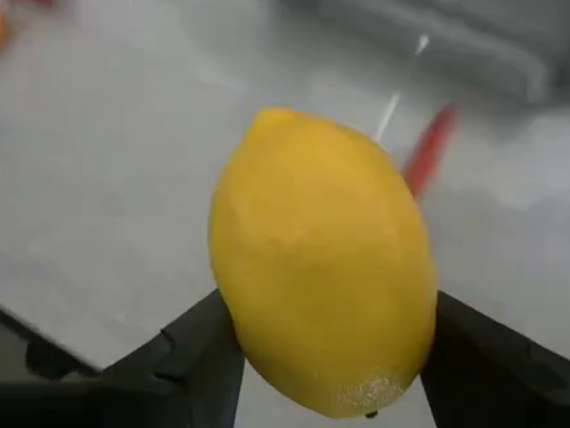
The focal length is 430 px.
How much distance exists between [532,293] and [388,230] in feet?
0.636

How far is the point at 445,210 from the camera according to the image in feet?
0.800

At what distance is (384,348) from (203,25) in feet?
0.807

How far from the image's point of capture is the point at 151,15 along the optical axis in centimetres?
28.1

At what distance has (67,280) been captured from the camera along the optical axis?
321mm

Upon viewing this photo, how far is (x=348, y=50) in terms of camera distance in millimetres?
249

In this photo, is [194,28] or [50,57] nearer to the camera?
[194,28]

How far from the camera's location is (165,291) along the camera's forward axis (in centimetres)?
29.9

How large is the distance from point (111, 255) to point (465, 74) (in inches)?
10.14

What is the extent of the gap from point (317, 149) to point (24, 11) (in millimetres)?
318

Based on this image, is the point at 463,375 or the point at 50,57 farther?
the point at 50,57

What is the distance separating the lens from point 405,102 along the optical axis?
244 millimetres

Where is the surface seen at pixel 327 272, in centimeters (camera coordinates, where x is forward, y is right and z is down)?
(8.6, 0.9, 1.2)

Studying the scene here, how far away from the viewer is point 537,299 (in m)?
0.235

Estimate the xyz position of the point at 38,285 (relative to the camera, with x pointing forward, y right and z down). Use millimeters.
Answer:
(329, -188, 55)

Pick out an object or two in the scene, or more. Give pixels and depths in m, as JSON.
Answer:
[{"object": "yellow lemon", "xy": [323, 259], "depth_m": 0.085}]

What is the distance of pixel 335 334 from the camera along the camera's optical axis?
0.086 m

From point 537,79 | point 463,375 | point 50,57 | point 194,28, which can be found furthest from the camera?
point 50,57
